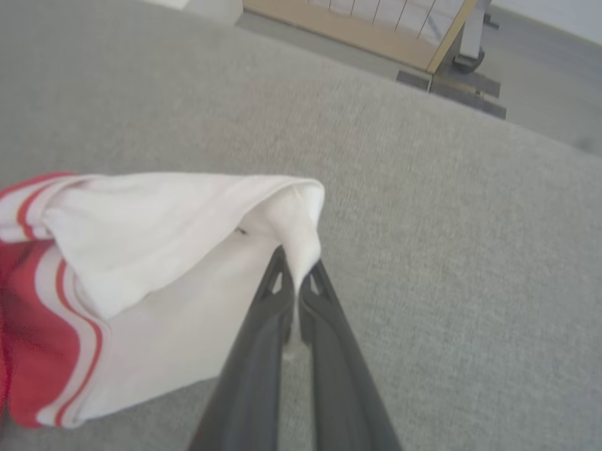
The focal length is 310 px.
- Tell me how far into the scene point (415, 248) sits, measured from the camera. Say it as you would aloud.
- One hundred seventy-six millimetres.
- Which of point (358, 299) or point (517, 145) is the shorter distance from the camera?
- Point (358, 299).
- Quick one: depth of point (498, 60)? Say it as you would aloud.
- Seven hundred forty millimetres.
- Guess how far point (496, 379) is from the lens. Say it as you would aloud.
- One hundred fifty-seven millimetres.
